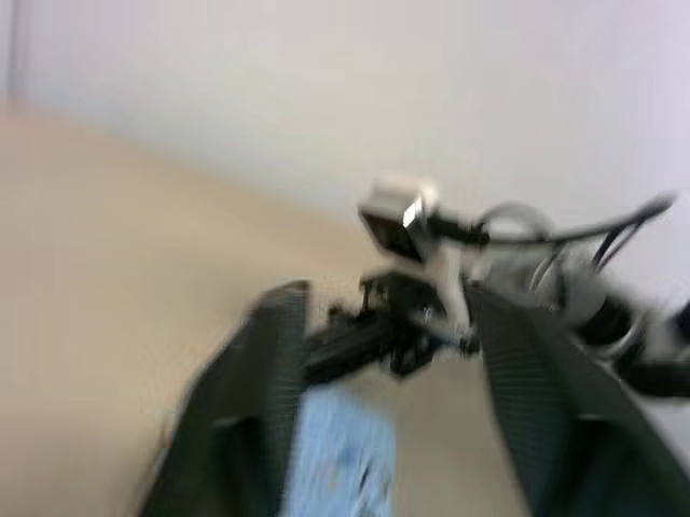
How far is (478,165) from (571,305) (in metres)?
0.379

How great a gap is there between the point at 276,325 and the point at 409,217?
156mm

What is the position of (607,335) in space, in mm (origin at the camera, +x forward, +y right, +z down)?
(301, 188, 54)

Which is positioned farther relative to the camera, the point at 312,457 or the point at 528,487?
the point at 312,457

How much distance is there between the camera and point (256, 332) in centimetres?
7.8

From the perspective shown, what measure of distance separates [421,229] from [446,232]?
0.016 meters

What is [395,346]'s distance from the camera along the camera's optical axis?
0.828 feet

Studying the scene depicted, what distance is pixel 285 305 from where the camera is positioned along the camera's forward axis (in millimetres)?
87

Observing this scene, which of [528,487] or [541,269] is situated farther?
[541,269]

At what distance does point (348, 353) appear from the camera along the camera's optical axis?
0.778 ft

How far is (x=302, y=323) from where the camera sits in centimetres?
9.3

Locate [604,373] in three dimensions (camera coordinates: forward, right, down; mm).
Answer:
(68, 42, 18)

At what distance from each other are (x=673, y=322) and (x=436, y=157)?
39.7 centimetres

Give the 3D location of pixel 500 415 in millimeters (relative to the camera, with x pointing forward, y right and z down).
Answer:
(84, 31, 31)

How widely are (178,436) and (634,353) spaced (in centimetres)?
33.2

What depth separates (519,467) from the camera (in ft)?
0.250

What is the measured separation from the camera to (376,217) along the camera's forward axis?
0.237 metres

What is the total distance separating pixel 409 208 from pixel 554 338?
156mm

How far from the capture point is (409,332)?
257mm

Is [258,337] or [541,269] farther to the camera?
[541,269]

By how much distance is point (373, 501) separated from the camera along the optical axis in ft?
0.830
